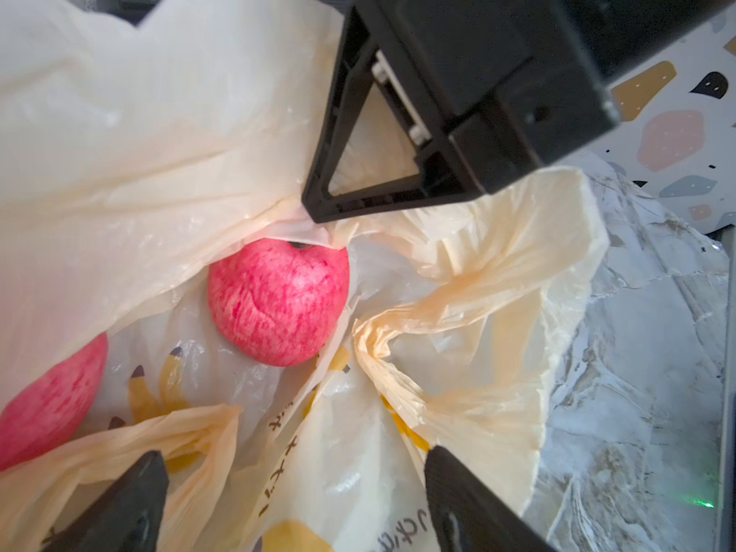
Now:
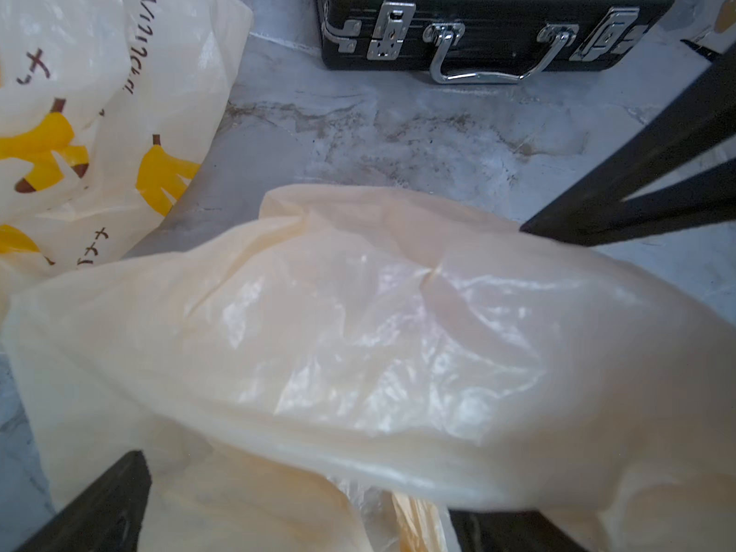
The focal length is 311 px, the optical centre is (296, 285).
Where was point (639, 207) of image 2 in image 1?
moved
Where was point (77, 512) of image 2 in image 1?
on the gripper
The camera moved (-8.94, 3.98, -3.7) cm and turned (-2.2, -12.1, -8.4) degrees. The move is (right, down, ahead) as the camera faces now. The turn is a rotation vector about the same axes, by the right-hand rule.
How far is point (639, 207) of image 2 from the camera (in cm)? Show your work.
Same point in image 1: it moved, so can't triangulate
Depth by eye ~ 7.2 cm
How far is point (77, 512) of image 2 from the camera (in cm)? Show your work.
Same point in image 1: it moves with the camera, so can't triangulate
Depth by eye ~ 6.7 cm
